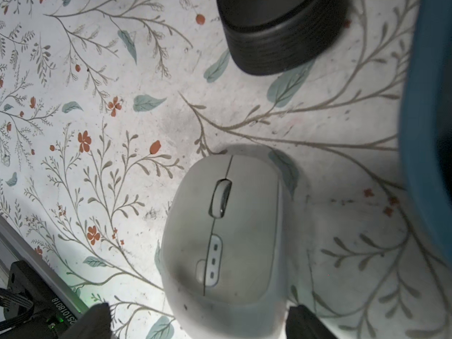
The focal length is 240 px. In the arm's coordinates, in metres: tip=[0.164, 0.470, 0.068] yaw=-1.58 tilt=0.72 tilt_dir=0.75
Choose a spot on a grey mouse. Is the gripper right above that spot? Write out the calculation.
Grey mouse: at (224, 248)
Going straight down, the gripper lands at: (215, 305)
Error right in the picture: about 0.002 m
Error up in the picture: about 0.022 m
Picture right, in the arm's axes = (cos(yaw), sin(yaw)) = (cos(-1.58), sin(-1.58)) = (-0.009, -1.000)
Picture up, in the arm's axes = (-sin(yaw), cos(yaw)) = (1.000, -0.009)
Move = error right * picture right + error up * picture up = 0.002 * (-0.009, -1.000) + 0.022 * (1.000, -0.009) = (0.022, -0.002) m
Goal = tip + move = (0.164, 0.470) + (0.022, -0.002) = (0.186, 0.468) m
Length of the move = sqrt(0.022^2 + (-0.002)^2) = 0.022 m
Lined up (within 0.02 m)? 0.022 >= 0.02, so no
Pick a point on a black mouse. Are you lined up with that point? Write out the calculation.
Black mouse: at (281, 22)
Going straight down, the gripper lands at: (215, 305)
Error right in the picture: about 0.025 m
Error up in the picture: about 0.113 m
Picture right, in the arm's axes = (cos(yaw), sin(yaw)) = (cos(-1.58), sin(-1.58)) = (-0.009, -1.000)
Picture up, in the arm's axes = (-sin(yaw), cos(yaw)) = (1.000, -0.009)
Move = error right * picture right + error up * picture up = 0.025 * (-0.009, -1.000) + 0.113 * (1.000, -0.009) = (0.113, -0.026) m
Goal = tip + move = (0.164, 0.470) + (0.113, -0.026) = (0.277, 0.444) m
Length of the move = sqrt(0.113^2 + (-0.026)^2) = 0.116 m
Lined up (within 0.02 m)? 0.116 >= 0.02, so no
